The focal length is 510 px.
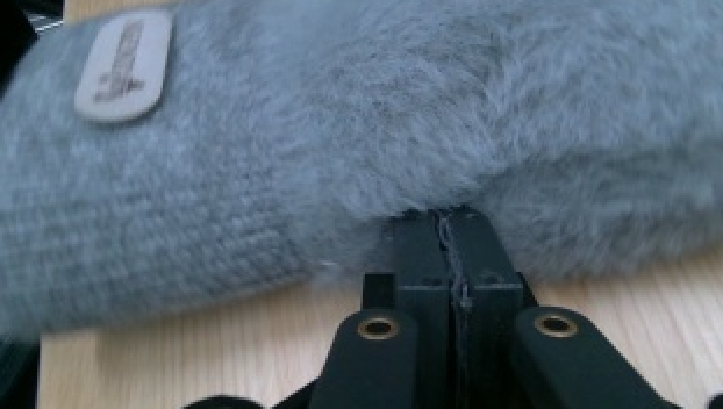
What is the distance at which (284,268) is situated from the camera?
3.93 inches

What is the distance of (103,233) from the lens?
11.3 cm

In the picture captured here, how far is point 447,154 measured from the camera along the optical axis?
89mm

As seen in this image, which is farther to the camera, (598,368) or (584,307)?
(584,307)

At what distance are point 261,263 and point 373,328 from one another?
0.036 metres

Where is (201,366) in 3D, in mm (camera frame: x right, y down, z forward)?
(-39, 40, 127)

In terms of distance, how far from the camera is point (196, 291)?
0.099m

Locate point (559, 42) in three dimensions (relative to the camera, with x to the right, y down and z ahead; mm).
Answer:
(35, -29, 87)

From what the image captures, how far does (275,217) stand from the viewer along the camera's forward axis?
0.311 ft

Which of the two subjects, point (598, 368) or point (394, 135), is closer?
point (598, 368)

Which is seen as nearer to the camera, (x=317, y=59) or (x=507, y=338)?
(x=507, y=338)

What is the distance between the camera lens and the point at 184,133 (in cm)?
11.6

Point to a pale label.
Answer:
[124, 66]

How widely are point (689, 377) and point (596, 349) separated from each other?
74 millimetres

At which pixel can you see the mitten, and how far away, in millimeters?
(482,80), 89 millimeters

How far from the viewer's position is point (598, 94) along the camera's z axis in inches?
3.37

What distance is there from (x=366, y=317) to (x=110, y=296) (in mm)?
74

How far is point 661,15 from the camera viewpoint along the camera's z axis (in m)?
0.092

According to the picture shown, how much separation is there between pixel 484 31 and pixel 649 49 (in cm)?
3.3
